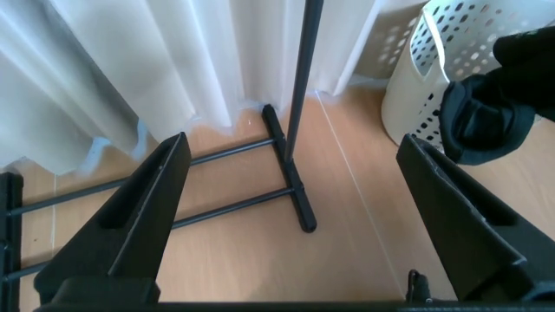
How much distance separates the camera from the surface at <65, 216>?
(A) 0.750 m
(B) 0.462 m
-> A
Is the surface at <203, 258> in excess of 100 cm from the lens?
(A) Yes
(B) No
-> B
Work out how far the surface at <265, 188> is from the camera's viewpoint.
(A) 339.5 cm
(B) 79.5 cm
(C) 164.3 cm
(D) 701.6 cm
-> B
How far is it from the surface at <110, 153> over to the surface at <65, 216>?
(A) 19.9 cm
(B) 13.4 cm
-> A
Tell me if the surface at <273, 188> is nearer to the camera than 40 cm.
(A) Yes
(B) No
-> B
